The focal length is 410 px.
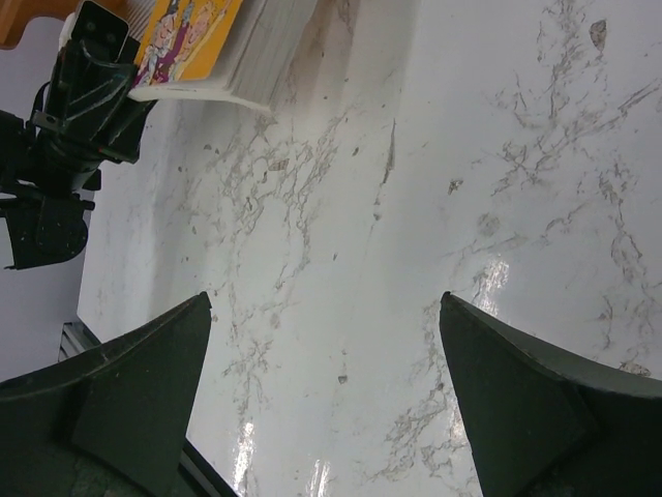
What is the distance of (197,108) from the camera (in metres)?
0.462

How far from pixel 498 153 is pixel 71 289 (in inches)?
30.30

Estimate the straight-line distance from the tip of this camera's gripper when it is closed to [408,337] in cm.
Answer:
12.6

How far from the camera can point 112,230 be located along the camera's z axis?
24.13 inches

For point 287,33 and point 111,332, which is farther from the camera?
point 111,332

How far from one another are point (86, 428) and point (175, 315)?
0.165ft

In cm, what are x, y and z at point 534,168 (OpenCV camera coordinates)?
(10.9, -4.3, 21.3)

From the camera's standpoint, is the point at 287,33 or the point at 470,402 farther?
the point at 287,33

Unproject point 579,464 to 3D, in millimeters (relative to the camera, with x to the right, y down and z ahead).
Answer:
(42, 36, 67)

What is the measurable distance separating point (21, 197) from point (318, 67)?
299 mm

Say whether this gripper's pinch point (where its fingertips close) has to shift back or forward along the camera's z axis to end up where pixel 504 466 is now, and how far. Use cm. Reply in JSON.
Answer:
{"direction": "back", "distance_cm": 5.4}

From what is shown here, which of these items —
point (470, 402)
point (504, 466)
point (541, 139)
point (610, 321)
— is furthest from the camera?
point (541, 139)

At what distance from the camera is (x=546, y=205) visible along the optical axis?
8.20 inches

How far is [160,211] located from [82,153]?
0.508ft

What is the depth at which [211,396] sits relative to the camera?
0.404 m

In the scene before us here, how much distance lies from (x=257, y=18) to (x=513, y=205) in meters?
0.173

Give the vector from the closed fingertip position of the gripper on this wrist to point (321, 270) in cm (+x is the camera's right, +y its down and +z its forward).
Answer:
(-0.4, -0.4, 16.4)

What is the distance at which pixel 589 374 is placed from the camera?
3.01 inches

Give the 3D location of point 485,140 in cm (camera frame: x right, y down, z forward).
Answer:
(9.0, -6.3, 23.2)

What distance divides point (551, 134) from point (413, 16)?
0.429 ft

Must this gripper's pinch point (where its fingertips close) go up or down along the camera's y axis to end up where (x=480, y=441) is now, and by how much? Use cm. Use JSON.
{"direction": "down", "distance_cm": 3.2}

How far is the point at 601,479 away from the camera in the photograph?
0.214 ft

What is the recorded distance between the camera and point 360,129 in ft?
0.970

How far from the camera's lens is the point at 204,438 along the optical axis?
0.408 metres

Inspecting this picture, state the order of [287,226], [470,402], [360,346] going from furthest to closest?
[287,226]
[360,346]
[470,402]

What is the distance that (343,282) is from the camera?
0.297 m
